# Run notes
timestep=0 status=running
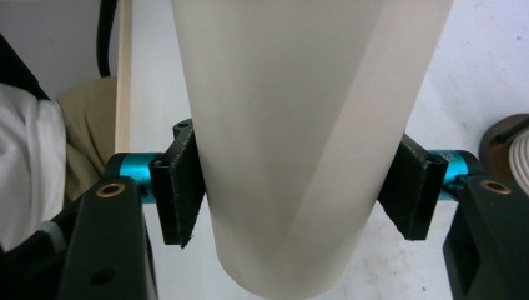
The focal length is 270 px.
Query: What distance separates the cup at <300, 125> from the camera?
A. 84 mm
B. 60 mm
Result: B.
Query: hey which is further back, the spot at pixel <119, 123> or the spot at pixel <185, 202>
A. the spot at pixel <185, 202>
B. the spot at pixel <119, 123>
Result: B.
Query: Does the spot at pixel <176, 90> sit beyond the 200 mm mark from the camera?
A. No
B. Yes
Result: B.
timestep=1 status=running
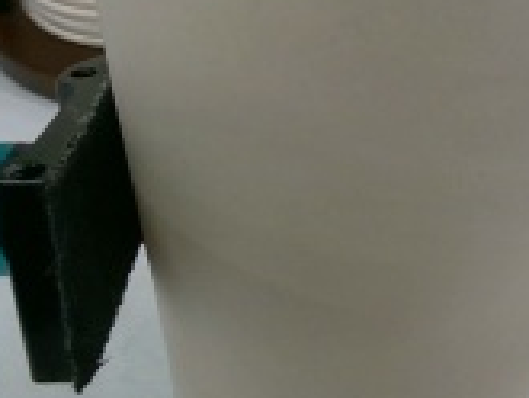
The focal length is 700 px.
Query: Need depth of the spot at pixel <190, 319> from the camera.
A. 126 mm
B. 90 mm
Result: B.
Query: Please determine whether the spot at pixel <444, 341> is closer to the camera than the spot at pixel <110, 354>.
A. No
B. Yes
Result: B.
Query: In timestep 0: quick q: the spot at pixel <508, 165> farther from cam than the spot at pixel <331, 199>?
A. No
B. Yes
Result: B.
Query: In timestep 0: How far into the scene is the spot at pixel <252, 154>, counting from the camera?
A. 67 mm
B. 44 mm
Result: A.
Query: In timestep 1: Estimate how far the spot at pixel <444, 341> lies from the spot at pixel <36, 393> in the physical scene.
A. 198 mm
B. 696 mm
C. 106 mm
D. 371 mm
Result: C.
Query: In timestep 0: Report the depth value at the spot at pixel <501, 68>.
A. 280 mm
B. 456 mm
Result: A.
